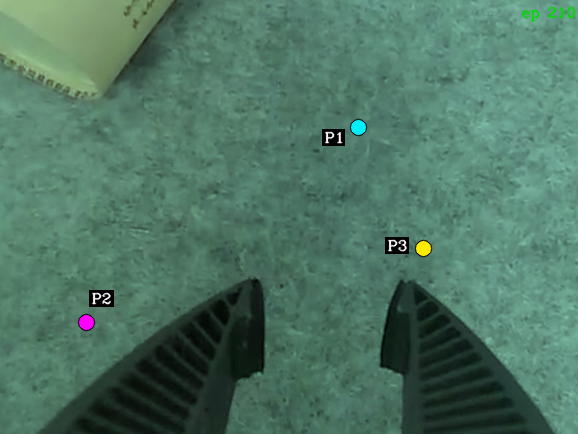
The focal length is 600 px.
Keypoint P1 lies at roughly 19.3 cm from the camera.
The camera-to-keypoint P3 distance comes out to 18.2 cm.
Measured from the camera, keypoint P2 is 16.9 cm away.
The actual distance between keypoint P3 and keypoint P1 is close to 4.4 cm.
